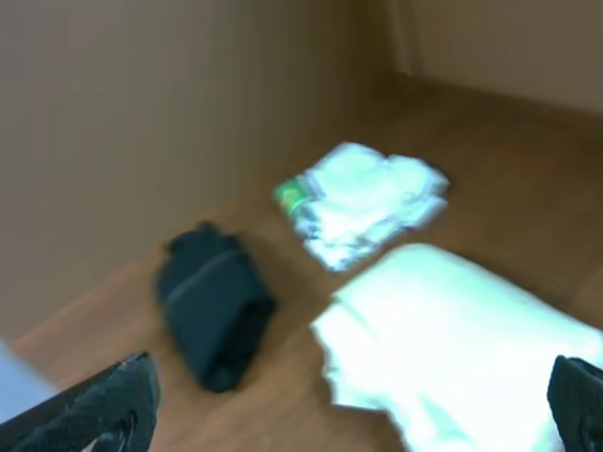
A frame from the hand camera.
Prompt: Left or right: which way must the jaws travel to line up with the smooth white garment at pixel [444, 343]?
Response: Relative to my fingers, the smooth white garment at pixel [444, 343] is on my right.

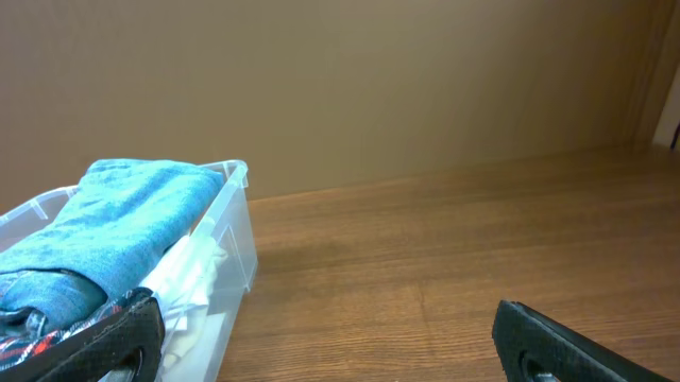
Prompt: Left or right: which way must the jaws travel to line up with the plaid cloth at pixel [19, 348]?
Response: Relative to my fingers, the plaid cloth at pixel [19, 348] is on my left.

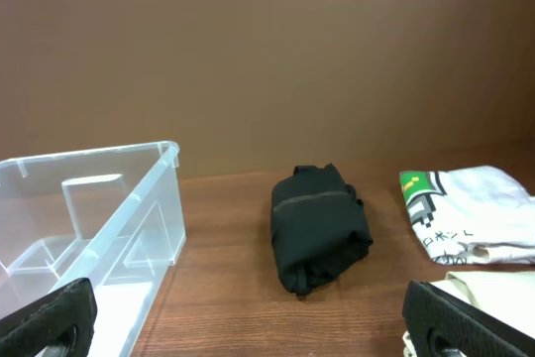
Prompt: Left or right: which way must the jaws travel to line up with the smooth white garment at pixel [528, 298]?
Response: Relative to my fingers, the smooth white garment at pixel [528, 298] is on my right.

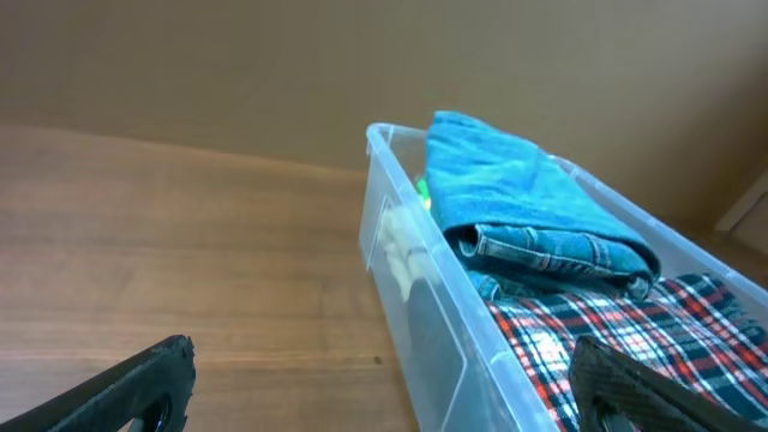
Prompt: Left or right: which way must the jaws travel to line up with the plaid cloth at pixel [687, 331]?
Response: Relative to my fingers, the plaid cloth at pixel [687, 331] is on my right.

